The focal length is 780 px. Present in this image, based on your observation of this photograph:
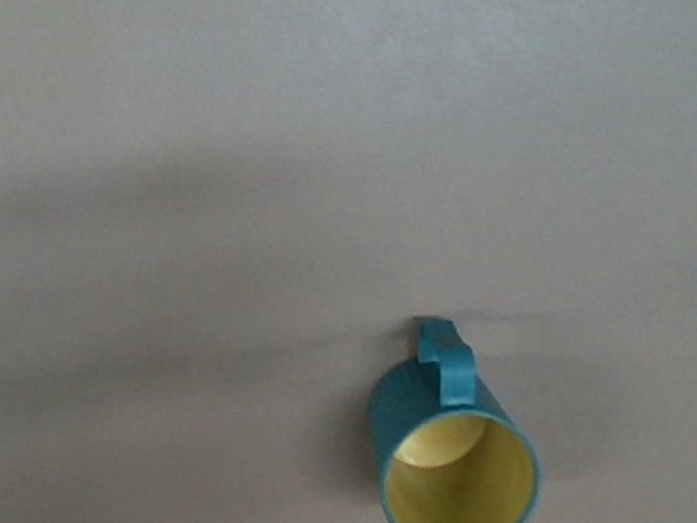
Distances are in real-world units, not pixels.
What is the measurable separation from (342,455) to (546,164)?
21.2 centimetres

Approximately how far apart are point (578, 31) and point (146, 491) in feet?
1.22

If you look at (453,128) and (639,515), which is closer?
(453,128)

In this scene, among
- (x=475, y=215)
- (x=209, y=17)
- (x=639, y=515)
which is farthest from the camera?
(x=639, y=515)

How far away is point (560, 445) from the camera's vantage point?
493mm

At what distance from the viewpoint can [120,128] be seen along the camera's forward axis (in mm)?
435

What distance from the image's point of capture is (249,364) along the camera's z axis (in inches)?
18.50

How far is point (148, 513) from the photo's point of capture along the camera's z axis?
0.49 meters

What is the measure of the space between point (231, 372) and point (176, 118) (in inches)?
6.02

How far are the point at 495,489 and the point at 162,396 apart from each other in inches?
8.07

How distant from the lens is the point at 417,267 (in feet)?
1.52

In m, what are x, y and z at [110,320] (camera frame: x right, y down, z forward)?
(-0.143, 0.035, 0.459)

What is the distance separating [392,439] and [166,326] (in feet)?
0.51

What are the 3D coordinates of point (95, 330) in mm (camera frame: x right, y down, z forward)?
(-152, 41, 460)

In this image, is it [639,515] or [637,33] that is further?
[639,515]

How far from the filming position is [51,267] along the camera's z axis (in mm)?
450

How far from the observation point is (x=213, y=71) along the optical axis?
0.43m

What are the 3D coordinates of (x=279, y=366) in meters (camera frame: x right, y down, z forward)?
(-0.042, 0.064, 0.471)

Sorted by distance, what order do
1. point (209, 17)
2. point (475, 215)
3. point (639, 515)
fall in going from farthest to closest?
point (639, 515)
point (475, 215)
point (209, 17)

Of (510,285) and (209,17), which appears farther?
(510,285)

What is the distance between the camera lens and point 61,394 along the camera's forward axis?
46.7 centimetres

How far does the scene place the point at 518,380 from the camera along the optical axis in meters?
0.48
